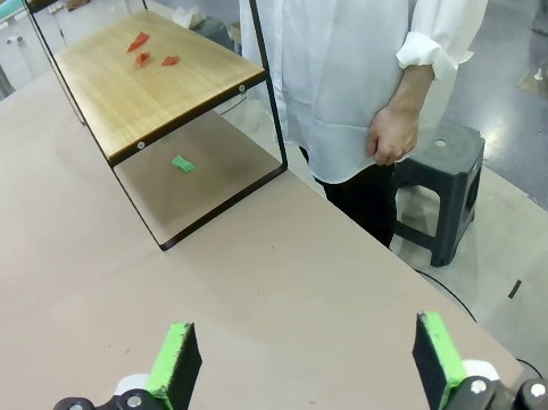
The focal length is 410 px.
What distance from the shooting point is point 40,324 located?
1.523ft

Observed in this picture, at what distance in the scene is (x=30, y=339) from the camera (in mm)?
451

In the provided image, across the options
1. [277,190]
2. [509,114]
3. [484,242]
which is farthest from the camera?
[509,114]

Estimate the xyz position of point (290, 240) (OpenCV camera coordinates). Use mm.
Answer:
(20, 43, 494)

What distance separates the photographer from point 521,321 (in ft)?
3.647

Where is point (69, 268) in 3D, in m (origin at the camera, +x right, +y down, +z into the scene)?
(-0.284, 0.087, 0.518)

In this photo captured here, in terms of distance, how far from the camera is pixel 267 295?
1.470ft

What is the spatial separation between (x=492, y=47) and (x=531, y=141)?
2.944 ft

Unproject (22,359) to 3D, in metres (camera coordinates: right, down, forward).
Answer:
(-0.326, 0.197, 0.432)

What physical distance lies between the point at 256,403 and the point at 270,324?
0.088 m

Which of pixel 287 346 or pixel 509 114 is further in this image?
pixel 509 114

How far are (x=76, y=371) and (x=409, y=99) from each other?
2.019 ft

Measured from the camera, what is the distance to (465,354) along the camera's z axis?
36.3cm

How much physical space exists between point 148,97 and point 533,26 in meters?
2.941

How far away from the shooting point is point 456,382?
91 millimetres

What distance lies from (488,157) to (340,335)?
4.967 ft

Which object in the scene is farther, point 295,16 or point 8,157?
point 8,157

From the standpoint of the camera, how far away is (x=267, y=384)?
38.2 cm

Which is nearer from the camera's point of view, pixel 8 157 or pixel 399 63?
pixel 399 63

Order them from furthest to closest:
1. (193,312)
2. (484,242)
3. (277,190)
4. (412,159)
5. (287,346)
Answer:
(484,242) → (412,159) → (277,190) → (193,312) → (287,346)

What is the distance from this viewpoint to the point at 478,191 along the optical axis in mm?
1424

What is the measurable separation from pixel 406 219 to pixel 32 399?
49.33 inches

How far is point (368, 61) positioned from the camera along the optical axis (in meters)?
0.597
